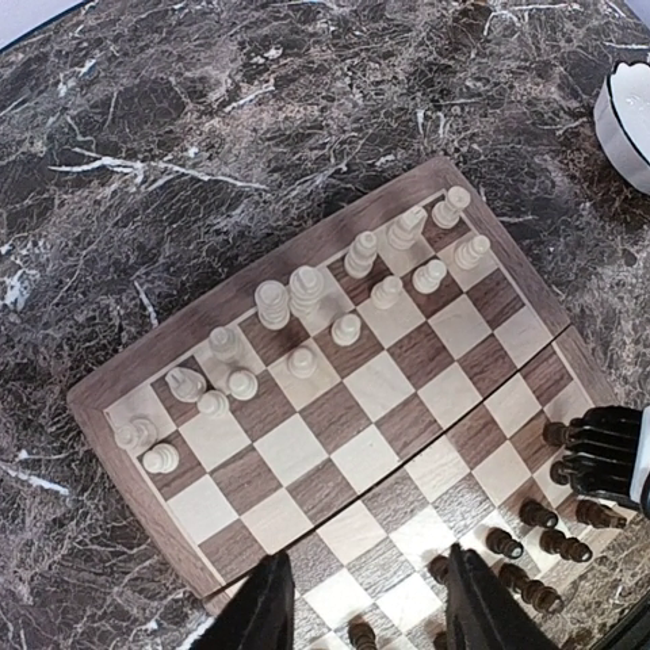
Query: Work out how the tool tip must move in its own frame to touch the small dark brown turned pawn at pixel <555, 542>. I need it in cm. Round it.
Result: right 12 cm, down 13 cm and forward 11 cm
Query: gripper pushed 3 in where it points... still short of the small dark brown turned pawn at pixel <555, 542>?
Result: yes
